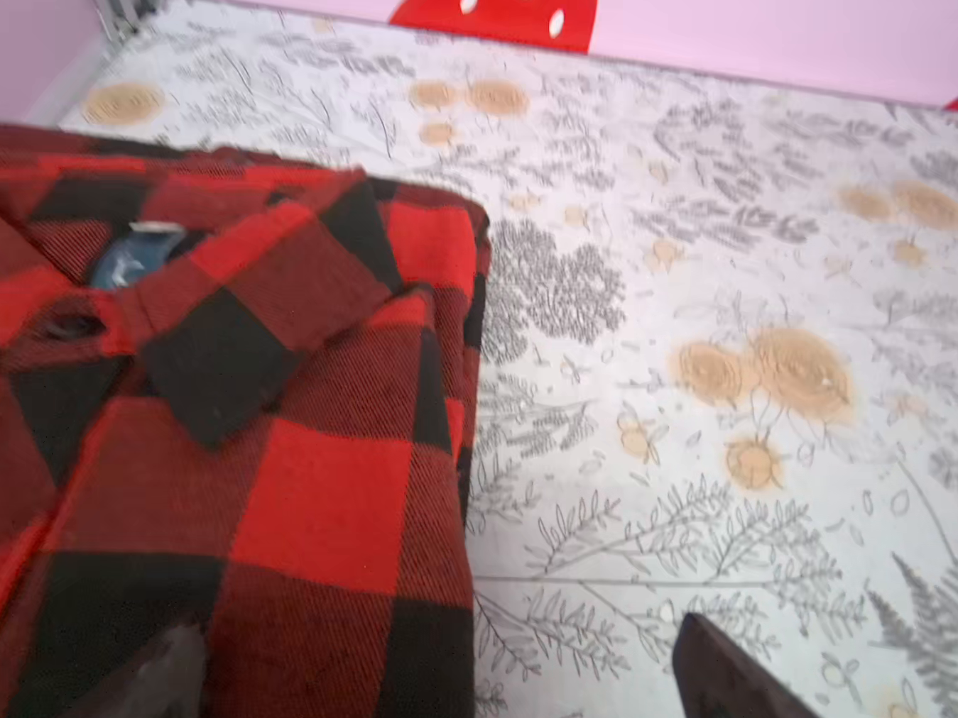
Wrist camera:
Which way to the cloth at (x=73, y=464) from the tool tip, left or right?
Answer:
Pretty sure it's left.
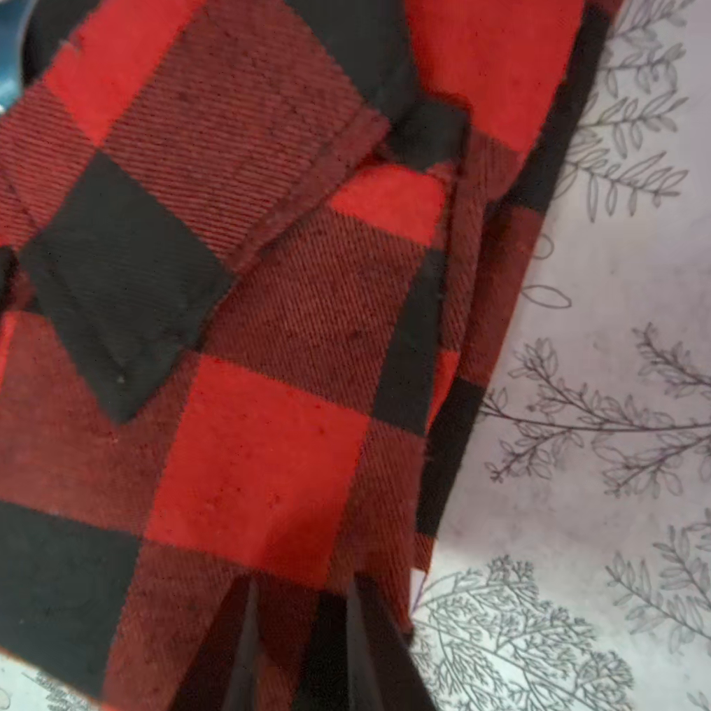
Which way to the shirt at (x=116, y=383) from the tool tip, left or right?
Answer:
Pretty sure it's left.
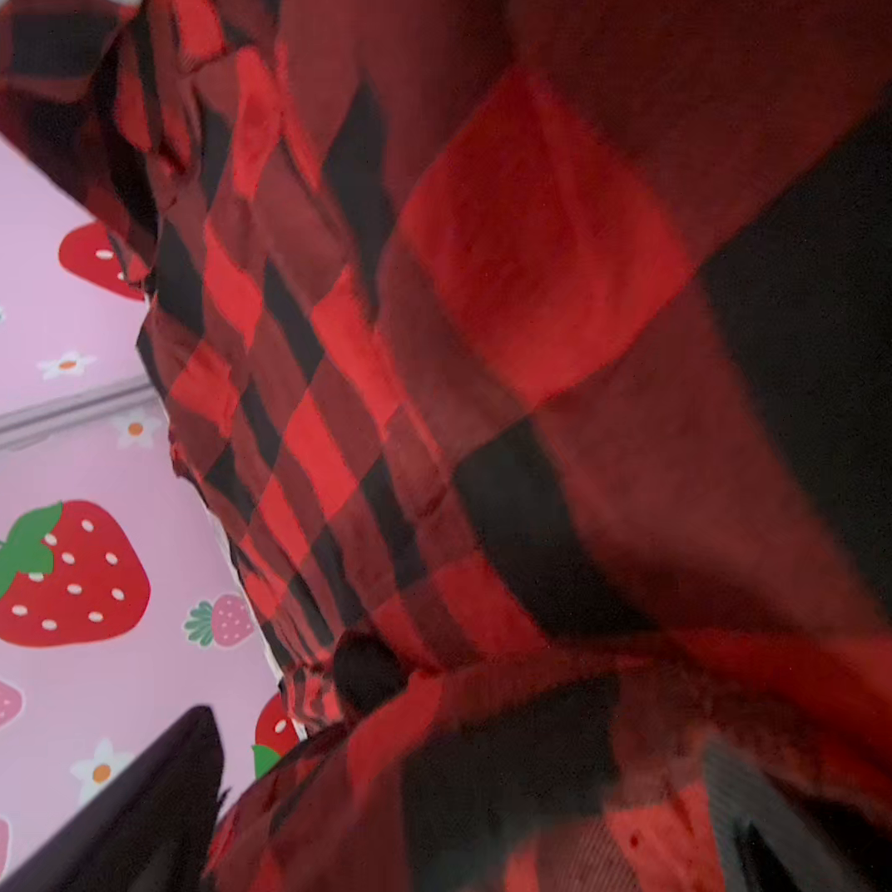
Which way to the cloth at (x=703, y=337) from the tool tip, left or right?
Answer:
Pretty sure it's right.
